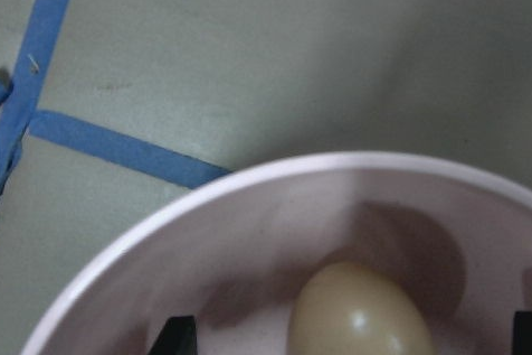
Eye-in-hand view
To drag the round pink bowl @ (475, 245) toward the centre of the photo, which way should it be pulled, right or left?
left
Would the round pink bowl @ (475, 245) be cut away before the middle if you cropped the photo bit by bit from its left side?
no
